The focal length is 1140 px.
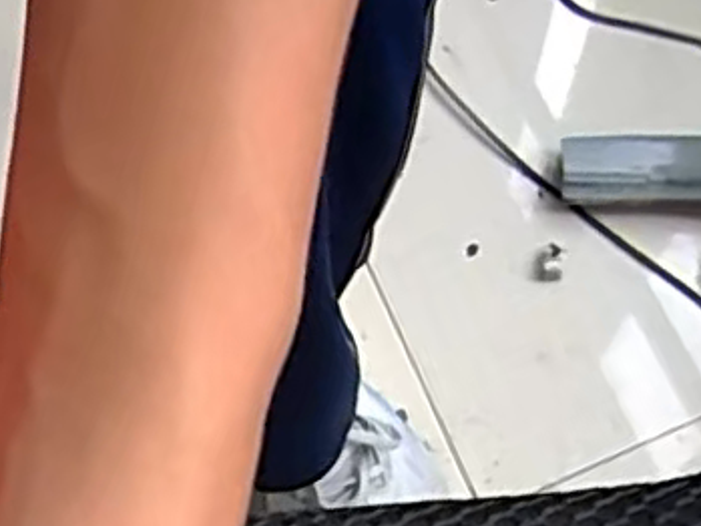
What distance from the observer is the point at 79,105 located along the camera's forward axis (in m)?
0.190

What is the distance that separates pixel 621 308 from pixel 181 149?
66.4 cm

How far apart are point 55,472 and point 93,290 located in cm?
2.8

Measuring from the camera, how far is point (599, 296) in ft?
2.649

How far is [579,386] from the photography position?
0.781 m

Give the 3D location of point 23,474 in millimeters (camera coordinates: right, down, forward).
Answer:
(-45, 29, 164)

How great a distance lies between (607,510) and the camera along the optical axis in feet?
0.954

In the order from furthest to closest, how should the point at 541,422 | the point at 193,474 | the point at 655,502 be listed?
the point at 541,422 → the point at 655,502 → the point at 193,474

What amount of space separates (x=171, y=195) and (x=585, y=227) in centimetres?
67.5

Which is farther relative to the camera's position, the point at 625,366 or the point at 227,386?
the point at 625,366

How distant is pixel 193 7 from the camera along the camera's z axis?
7.42 inches

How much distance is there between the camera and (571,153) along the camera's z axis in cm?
83.2

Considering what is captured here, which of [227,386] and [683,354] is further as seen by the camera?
[683,354]

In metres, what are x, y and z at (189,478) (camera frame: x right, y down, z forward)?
(-0.022, 0.030, 0.161)

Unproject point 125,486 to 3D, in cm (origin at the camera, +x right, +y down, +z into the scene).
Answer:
(-3.0, 3.0, 15.8)

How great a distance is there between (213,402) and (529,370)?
65.2 cm

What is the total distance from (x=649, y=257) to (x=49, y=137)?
0.674 meters

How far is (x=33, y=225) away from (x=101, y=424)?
0.042 meters

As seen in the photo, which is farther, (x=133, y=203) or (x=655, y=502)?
(x=655, y=502)

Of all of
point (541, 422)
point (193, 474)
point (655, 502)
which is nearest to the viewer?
point (193, 474)

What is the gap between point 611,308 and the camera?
80.4cm

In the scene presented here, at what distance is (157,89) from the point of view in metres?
0.186

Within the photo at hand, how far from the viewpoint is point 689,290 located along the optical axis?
2.642ft
